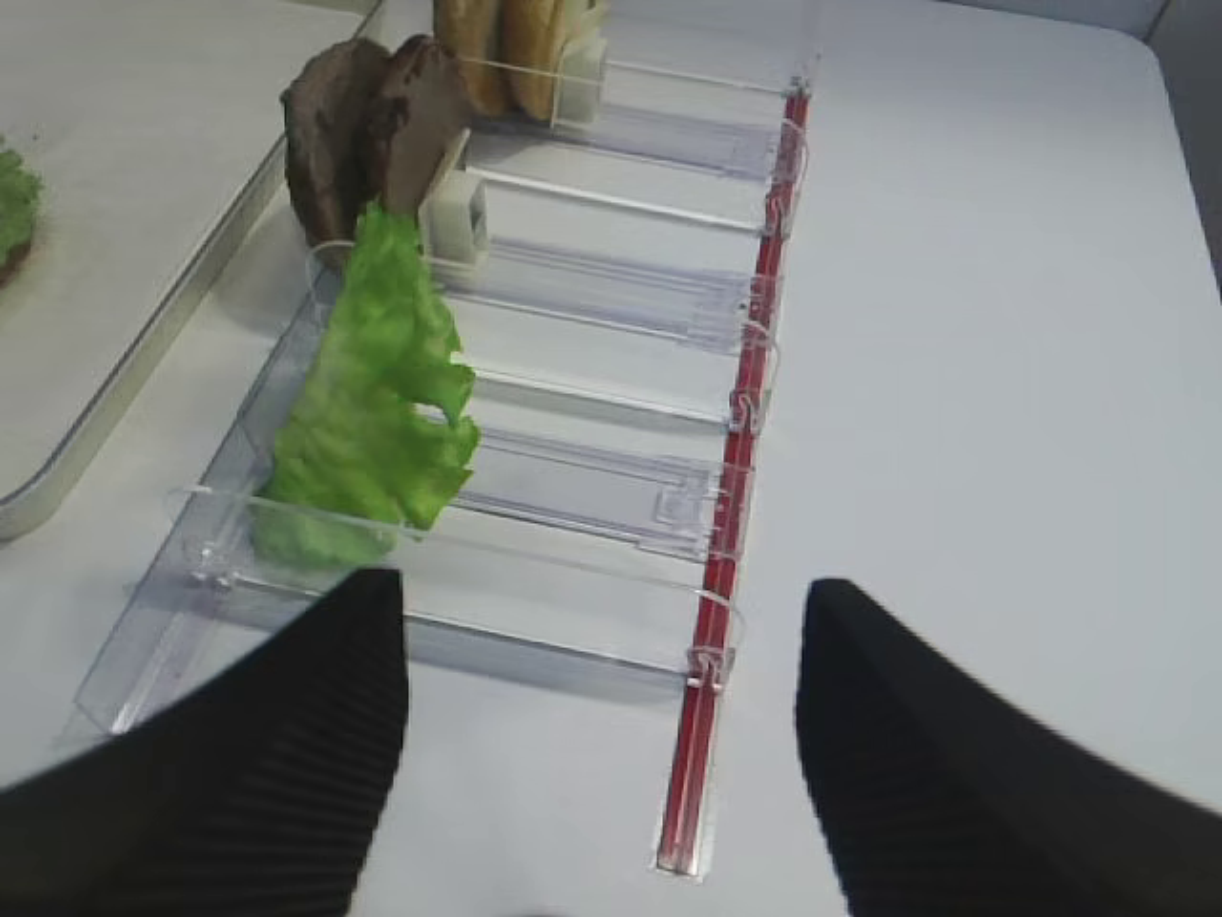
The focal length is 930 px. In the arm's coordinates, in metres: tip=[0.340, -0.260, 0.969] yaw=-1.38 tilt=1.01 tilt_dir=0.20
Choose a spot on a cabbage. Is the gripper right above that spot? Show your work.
Cabbage: pixel (384, 402)
Where the gripper would land: (618, 883)
Gap right in the image ≈ -0.068 m
Gap up in the image ≈ 0.118 m
Image right, in the arm's axes = (cos(yaw), sin(yaw)) = (cos(-1.38), sin(-1.38)) = (0.190, -0.982)
Image up, in the arm's axes = (-sin(yaw), cos(yaw)) = (0.982, 0.190)
Move = gap right × image right + gap up × image up = -0.068 × (0.190, -0.982) + 0.118 × (0.982, 0.190) = (0.103, 0.089) m
New position = tip + move = (0.340, -0.260) + (0.103, 0.089) = (0.443, -0.171) m
Length of the move = √(0.103² + 0.089²) = 0.136 m
Lined up (within 0.02 m)? 0.136 ≥ 0.02, so no
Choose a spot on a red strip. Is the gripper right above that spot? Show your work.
Red strip: pixel (736, 497)
Where the gripper would land: (618, 883)
Gap right in the image ≈ 0.044 m
Gap up in the image ≈ 0.129 m
Image right, in the arm's axes = (cos(yaw), sin(yaw)) = (cos(-1.38), sin(-1.38)) = (0.190, -0.982)
Image up, in the arm's axes = (-sin(yaw), cos(yaw)) = (0.982, 0.190)
Move = gap right × image right + gap up × image up = 0.044 × (0.190, -0.982) + 0.129 × (0.982, 0.190) = (0.135, -0.019) m
New position = tip + move = (0.340, -0.260) + (0.135, -0.019) = (0.475, -0.279) m
Length of the move = √(0.135² + (-0.019)²) = 0.136 m
Lined up (within 0.02 m)? 0.136 ≥ 0.02, so no
